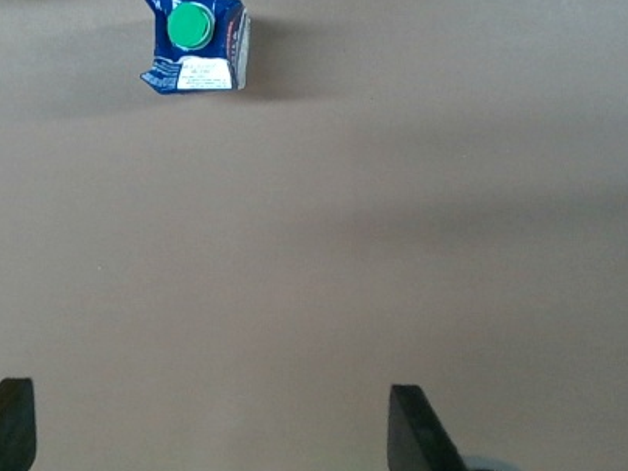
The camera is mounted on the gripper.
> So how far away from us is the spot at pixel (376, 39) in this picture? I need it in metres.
About 0.612 m from the camera.
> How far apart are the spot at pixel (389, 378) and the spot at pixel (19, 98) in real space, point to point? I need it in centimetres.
They're about 51.3 cm apart.
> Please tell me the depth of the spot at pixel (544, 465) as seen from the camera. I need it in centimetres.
It's roughly 76.6 cm from the lens.
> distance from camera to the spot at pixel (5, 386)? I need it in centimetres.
Somewhere near 13.8 cm.
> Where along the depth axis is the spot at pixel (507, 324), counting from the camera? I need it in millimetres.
711 mm from the camera.
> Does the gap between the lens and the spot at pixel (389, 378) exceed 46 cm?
yep
